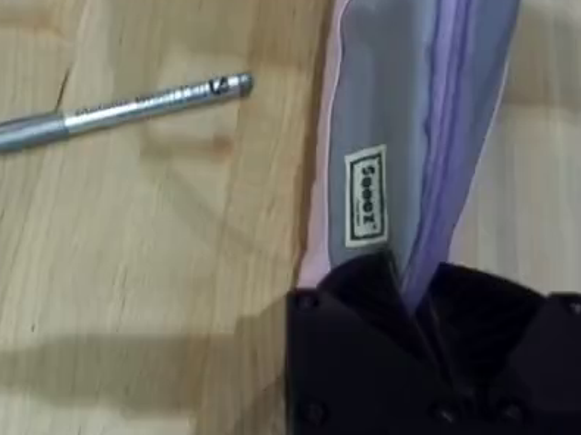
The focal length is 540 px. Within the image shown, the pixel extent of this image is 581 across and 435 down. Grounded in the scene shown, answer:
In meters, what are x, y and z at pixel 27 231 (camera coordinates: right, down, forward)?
(-0.124, 0.007, 0.249)

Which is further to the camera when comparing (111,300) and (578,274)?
(578,274)

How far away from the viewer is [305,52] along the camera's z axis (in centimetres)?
31.2

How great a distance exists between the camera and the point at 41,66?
278 millimetres

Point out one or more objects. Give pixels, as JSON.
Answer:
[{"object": "pouch", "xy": [399, 144]}]

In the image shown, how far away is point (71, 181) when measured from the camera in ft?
0.856

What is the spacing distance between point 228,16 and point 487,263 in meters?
0.199

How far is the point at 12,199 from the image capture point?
253 millimetres

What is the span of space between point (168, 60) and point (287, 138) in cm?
7.8

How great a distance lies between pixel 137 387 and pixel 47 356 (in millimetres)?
42

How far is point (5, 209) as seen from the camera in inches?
9.85

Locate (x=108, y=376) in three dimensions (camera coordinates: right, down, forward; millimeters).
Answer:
(-81, 71, 234)

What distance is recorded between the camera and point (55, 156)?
0.864ft

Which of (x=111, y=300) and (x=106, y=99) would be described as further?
(x=106, y=99)

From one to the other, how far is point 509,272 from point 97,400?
0.216m

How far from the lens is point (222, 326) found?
0.823 feet

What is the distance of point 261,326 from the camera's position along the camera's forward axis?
254mm

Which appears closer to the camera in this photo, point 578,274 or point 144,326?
point 144,326
